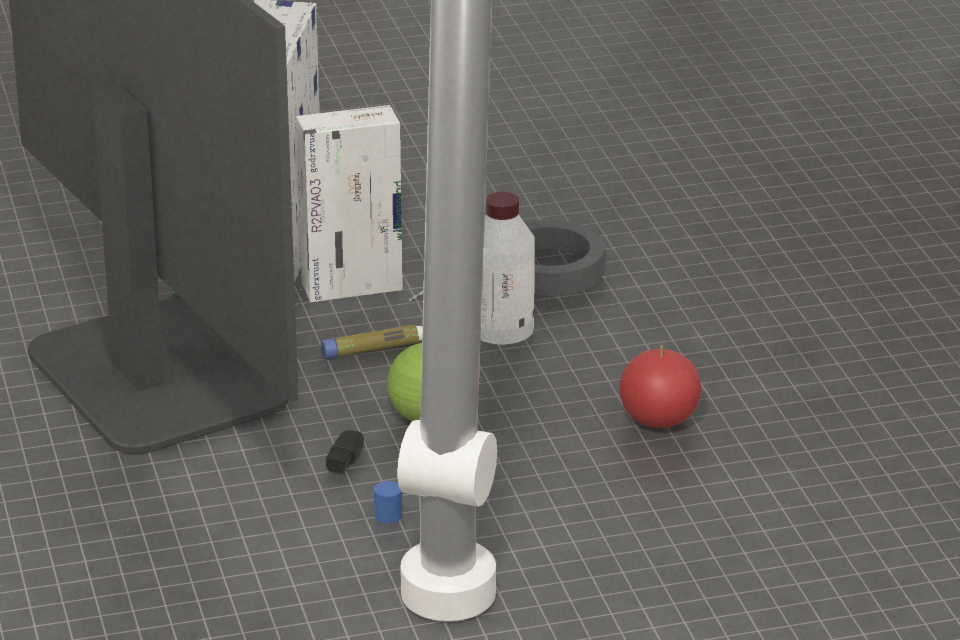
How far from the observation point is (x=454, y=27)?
2141 mm

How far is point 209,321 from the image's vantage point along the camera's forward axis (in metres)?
2.513

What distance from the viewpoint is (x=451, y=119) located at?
7.121 ft

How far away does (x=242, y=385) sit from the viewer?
2638 millimetres

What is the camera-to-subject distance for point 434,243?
7.275 ft

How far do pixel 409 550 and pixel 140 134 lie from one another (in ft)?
1.421

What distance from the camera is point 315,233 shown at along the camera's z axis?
2749 millimetres

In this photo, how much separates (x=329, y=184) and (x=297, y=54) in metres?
0.126

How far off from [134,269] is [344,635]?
0.421 m

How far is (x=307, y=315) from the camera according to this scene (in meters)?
2.764

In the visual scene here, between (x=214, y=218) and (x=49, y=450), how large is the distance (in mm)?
276

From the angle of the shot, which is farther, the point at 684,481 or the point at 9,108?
the point at 9,108

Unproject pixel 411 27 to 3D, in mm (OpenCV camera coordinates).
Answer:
(-76, -326, 3316)

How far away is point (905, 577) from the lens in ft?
7.878

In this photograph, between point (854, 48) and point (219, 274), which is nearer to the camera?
point (219, 274)

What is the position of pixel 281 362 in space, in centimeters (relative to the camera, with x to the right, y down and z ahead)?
(-16.0, 3.4, 240.2)

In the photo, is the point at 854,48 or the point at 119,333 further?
the point at 854,48

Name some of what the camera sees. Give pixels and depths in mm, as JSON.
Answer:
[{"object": "box", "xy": [350, 202], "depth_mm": 2743}, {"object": "plug", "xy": [344, 451], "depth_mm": 2535}]
